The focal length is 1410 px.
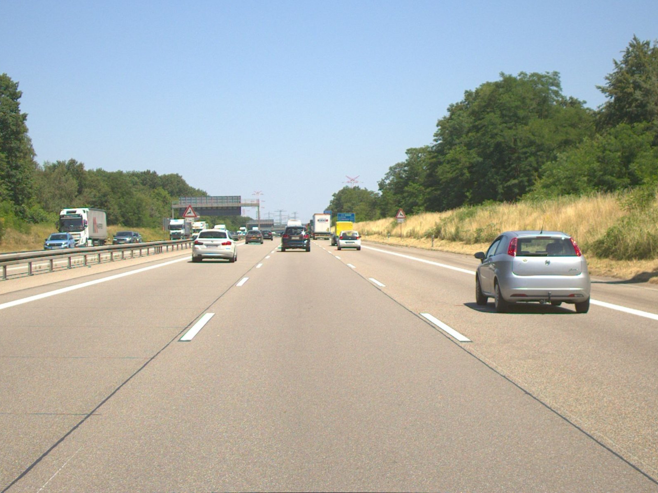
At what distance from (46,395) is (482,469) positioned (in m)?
5.06

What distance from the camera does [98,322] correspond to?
71.3 ft

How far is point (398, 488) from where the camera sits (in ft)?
27.3

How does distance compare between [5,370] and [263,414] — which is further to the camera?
[5,370]

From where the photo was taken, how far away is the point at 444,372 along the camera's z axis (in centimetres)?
1486

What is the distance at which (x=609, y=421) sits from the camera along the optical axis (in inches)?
440

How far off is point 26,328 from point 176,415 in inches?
373

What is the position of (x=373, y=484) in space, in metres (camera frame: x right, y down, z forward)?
(0.26, 1.40, 8.32)

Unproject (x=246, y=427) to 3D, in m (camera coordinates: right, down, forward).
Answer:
(-0.63, 1.38, 10.76)

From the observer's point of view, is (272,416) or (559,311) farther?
(559,311)

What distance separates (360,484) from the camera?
27.8 feet

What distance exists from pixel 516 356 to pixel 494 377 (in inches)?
90.9

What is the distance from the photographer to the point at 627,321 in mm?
22914

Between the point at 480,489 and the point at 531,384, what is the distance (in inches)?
220

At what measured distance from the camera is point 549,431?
1057 cm

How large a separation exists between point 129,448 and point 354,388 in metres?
3.97

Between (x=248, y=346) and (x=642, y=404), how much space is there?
22.0 feet

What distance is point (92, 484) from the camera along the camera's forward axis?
8358 millimetres

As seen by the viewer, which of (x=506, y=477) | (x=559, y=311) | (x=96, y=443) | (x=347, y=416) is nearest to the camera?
(x=506, y=477)

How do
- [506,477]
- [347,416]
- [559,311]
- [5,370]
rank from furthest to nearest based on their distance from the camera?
1. [559,311]
2. [5,370]
3. [347,416]
4. [506,477]

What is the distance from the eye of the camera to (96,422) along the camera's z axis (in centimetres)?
1093

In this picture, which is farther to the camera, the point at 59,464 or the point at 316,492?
the point at 59,464

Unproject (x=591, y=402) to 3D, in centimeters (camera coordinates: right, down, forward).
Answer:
(231, 136, 1242)
